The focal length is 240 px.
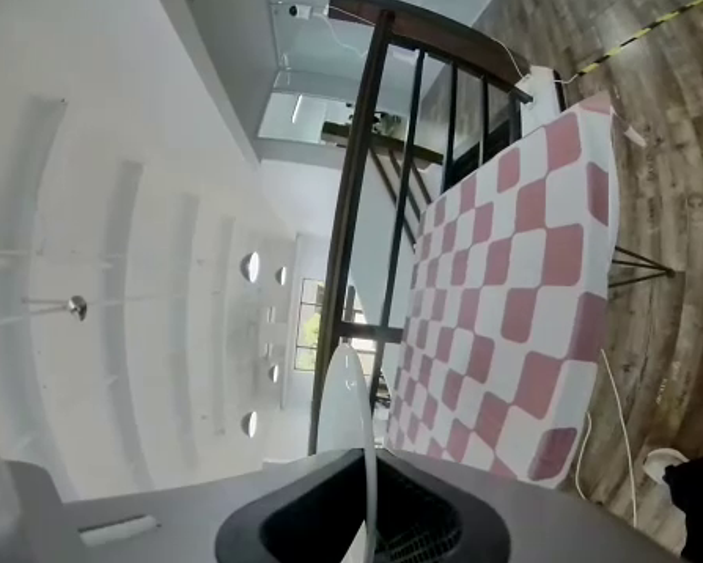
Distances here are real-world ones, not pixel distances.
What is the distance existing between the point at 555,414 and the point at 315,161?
3.655 m

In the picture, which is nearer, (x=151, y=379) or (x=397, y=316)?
(x=397, y=316)

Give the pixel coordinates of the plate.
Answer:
[367,439]

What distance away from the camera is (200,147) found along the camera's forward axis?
2.336m

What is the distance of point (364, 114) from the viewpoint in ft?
2.874

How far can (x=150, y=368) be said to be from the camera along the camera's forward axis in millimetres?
2854

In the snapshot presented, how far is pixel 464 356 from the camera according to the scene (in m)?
0.424

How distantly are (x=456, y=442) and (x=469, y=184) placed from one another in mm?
570

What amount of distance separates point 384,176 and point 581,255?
2.449 m

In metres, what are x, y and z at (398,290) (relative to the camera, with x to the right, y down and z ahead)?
(0.453, 0.077, 2.264)

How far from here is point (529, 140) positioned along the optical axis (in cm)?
32.9

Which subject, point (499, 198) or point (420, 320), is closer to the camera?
point (499, 198)

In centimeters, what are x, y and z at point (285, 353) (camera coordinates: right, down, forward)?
(-173.0, 180.2, 584.6)

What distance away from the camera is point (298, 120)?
3654mm

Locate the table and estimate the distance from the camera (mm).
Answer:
(511, 285), 338 mm

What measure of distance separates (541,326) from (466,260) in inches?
9.83

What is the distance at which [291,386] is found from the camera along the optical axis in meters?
5.899

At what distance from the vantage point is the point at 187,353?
3.743 meters
